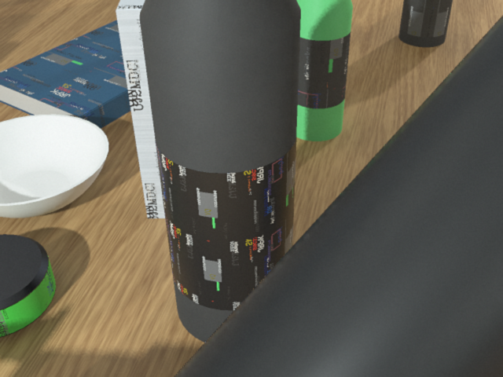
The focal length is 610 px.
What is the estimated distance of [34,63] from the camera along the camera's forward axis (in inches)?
29.74

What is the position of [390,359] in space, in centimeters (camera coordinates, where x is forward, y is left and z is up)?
(12.8, -2.9, -3.6)

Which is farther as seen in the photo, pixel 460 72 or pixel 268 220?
pixel 268 220

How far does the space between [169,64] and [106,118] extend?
15.34 inches

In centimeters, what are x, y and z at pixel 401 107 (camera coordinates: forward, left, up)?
(70.9, -17.5, 9.4)

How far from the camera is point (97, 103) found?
672 millimetres

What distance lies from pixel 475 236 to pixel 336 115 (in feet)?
1.71

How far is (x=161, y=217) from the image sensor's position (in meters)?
0.55

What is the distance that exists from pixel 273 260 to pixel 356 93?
1.284 feet

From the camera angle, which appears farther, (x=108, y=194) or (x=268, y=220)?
(x=108, y=194)

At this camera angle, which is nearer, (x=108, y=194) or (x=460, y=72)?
(x=460, y=72)

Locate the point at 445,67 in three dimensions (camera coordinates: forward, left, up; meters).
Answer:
(0.790, -0.252, 0.157)

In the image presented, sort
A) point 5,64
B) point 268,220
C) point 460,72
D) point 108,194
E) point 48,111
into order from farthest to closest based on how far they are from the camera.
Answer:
point 5,64
point 48,111
point 108,194
point 268,220
point 460,72

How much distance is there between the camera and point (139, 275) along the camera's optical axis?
49.7 cm

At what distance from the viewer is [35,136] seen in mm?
621

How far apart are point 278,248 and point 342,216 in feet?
0.82

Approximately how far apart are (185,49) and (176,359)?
0.755 ft

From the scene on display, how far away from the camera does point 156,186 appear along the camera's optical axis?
0.53 meters

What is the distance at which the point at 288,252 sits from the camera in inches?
6.47

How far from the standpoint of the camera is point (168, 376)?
419mm

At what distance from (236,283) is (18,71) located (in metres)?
0.48

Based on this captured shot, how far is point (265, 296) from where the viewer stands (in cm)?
15.0

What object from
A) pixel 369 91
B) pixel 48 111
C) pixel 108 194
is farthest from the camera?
pixel 369 91
